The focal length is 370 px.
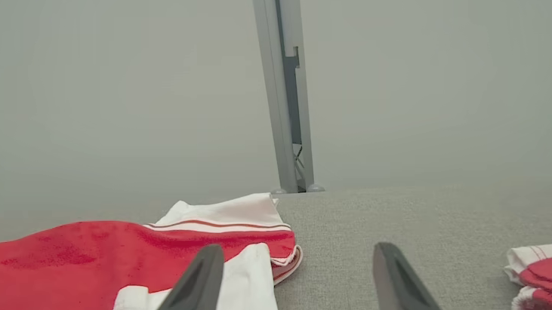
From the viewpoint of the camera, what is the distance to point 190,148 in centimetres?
75.0

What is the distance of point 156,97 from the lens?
0.72m

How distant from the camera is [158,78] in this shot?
70.8 cm

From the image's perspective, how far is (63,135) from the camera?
29.90 inches

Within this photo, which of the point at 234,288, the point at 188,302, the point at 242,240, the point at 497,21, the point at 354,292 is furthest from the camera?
the point at 497,21

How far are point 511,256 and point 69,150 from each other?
0.78 m

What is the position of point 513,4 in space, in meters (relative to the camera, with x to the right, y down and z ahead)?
(0.373, -0.236, 0.613)

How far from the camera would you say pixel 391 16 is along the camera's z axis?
0.64 metres

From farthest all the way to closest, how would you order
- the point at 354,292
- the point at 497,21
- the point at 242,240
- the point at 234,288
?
the point at 497,21 → the point at 242,240 → the point at 354,292 → the point at 234,288

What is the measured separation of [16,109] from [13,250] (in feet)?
1.64

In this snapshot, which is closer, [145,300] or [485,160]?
[145,300]

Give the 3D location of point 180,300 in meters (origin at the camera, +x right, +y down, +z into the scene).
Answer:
(-0.022, 0.033, 0.082)

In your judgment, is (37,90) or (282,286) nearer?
(282,286)

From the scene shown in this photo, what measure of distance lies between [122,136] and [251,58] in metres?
0.29

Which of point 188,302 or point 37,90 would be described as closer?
point 188,302

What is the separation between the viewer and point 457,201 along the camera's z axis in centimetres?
38.9

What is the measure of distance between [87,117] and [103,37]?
0.15m

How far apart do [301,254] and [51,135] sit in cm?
65.7

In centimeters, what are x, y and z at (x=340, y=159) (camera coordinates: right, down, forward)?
(12.6, 1.0, 74.0)

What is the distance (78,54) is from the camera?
705 millimetres

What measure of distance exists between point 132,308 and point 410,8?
60.1 cm

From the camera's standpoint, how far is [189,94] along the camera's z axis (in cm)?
71.5

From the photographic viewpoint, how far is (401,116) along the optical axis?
2.281ft
